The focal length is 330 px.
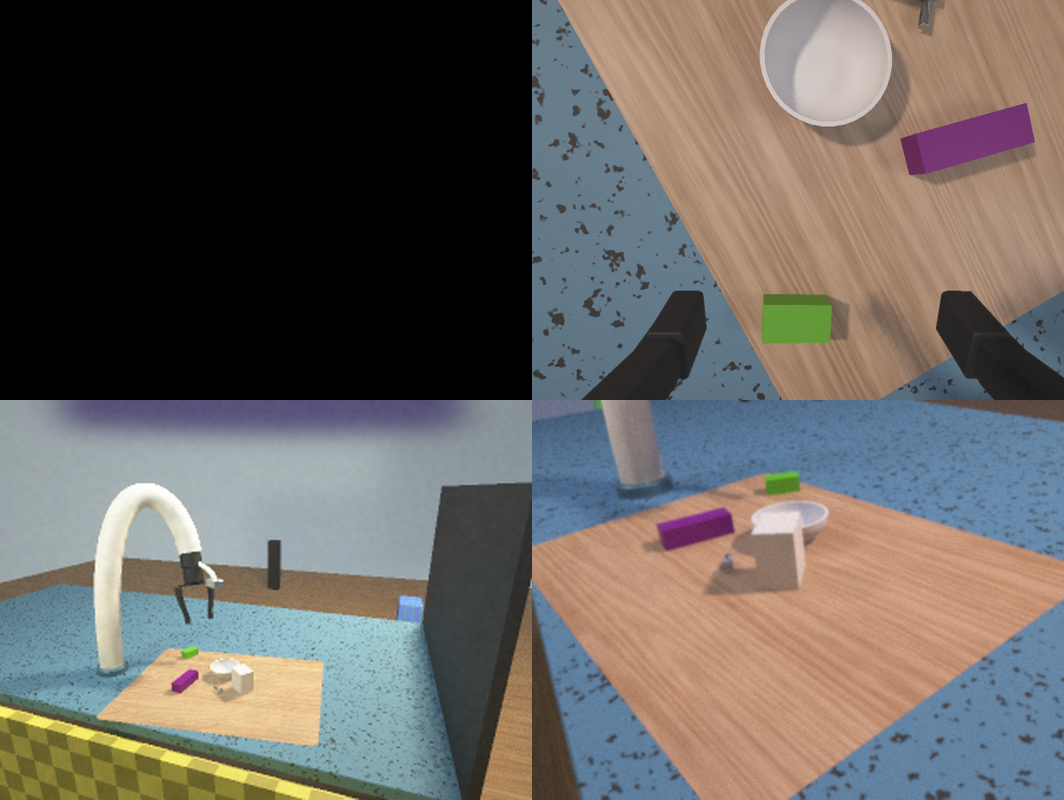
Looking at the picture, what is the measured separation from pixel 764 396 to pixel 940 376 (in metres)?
0.144

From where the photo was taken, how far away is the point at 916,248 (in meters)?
0.260

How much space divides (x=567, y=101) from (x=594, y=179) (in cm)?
5.7

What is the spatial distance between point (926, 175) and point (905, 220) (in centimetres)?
3.9

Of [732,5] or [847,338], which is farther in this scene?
[847,338]

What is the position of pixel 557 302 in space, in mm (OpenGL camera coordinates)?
(-171, -73, -230)

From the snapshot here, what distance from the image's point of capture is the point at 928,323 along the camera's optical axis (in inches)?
10.41

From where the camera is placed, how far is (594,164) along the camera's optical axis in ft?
0.748

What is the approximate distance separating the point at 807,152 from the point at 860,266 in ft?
0.319

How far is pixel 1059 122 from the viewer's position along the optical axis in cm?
27.0

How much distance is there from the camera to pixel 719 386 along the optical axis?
0.247m

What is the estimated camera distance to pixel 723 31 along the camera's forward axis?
0.234 metres

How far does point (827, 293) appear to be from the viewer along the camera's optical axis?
253 mm

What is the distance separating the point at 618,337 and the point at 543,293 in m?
0.060

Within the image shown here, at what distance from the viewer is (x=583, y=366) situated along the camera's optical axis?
0.234 meters

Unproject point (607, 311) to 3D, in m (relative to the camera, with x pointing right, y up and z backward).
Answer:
(-0.138, -0.081, -0.234)

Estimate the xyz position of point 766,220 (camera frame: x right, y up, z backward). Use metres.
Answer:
(-0.024, -0.015, -0.244)

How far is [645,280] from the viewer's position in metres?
0.236

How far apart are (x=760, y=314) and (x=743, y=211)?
8.0cm

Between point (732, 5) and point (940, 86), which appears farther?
point (940, 86)
